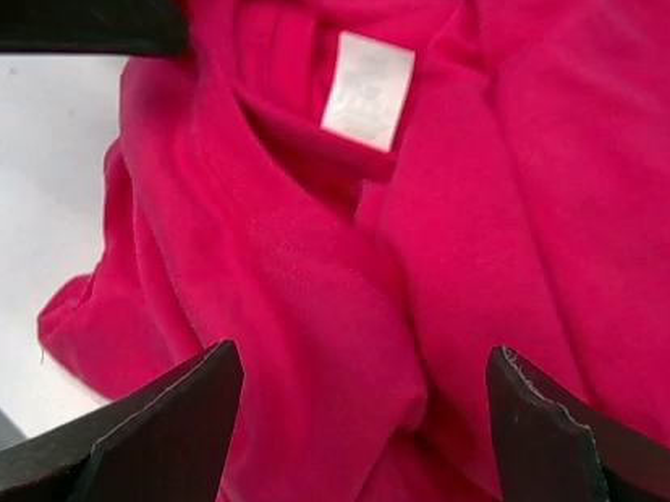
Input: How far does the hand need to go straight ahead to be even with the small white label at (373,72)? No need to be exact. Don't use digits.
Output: One hundred twenty-seven millimetres
